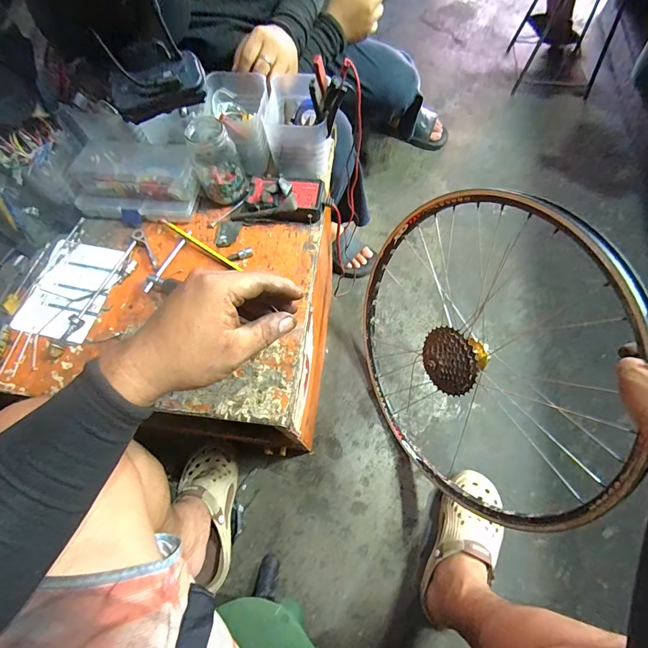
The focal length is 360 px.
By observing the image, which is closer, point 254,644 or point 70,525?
point 70,525

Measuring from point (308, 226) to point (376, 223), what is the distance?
25.11 inches

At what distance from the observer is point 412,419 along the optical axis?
0.867m

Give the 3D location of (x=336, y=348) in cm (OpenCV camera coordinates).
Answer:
(3.3, 6.5, 95.0)

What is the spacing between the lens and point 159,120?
0.501m

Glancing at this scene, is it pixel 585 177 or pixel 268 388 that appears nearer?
pixel 268 388

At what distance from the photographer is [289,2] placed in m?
0.579

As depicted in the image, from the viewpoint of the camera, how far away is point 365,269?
1017 mm

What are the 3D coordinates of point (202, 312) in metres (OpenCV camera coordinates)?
(-0.094, -0.009, 0.280)

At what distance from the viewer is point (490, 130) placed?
123.5 centimetres

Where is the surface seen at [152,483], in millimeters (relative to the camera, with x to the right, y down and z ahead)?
(-221, 205, 465)

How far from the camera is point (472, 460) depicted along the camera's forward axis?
859mm

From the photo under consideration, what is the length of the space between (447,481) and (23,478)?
2.249 ft

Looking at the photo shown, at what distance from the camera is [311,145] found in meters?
0.502

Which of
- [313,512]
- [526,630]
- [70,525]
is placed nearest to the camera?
[70,525]

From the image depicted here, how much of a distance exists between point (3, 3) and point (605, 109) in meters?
1.704

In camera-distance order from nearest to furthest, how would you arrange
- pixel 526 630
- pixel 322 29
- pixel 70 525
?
pixel 70 525 → pixel 526 630 → pixel 322 29

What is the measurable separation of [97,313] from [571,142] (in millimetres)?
1460

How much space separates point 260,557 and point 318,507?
0.157 m

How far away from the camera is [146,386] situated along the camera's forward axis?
0.909 ft

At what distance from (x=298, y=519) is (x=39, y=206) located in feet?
2.443

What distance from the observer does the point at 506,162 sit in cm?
118.1

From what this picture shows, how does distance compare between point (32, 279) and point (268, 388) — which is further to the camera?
point (32, 279)
